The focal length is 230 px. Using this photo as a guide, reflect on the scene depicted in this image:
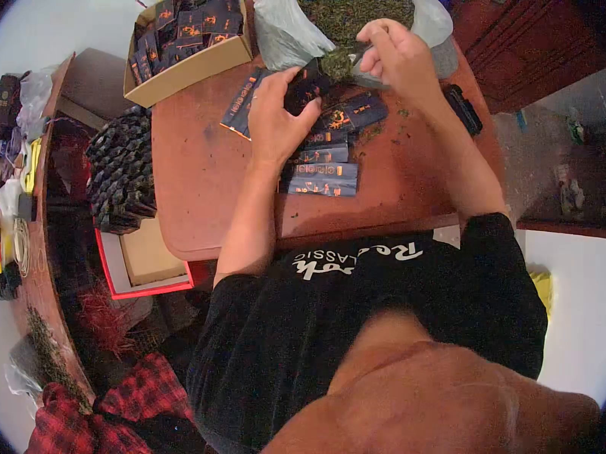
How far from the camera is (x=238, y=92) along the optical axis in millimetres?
372

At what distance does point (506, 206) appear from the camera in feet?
0.875

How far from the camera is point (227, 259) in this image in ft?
1.186

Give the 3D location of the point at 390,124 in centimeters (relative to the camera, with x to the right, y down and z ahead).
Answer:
(16.0, -18.6, 37.3)

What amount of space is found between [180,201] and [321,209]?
27.3 centimetres

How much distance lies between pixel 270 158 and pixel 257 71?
208 millimetres

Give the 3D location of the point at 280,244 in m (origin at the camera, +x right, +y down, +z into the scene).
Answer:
(-0.041, 0.030, 0.414)

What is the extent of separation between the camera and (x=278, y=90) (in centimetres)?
26.2

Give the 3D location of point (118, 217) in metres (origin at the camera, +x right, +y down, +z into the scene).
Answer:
(-0.502, -0.025, 0.489)

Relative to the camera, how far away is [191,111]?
39.0cm

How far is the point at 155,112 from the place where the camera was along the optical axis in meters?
0.404

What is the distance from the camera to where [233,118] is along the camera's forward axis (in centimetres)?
37.9

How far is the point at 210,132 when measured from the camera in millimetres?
389

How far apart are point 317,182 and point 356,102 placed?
0.506 ft

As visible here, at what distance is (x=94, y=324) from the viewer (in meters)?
0.641
